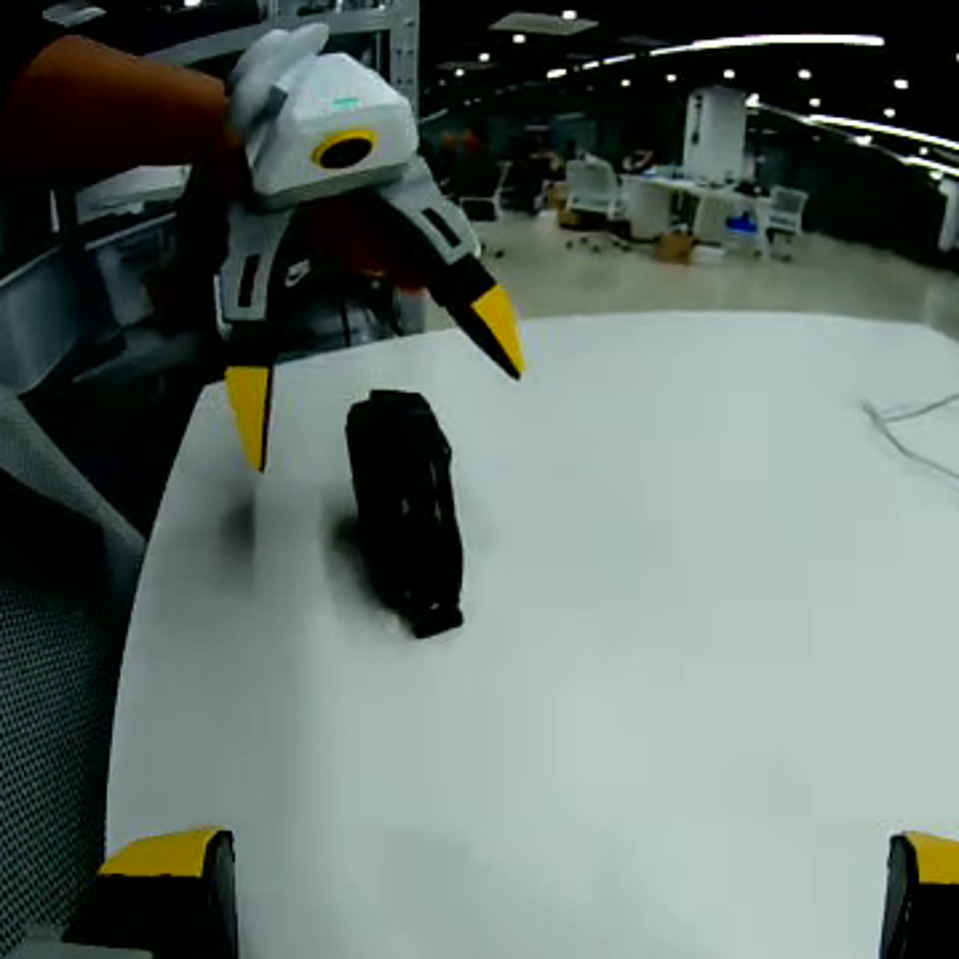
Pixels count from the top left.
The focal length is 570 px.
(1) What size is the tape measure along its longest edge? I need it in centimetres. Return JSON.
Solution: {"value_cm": 11.4}
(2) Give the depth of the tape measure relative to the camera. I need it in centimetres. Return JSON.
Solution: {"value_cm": 23.8}
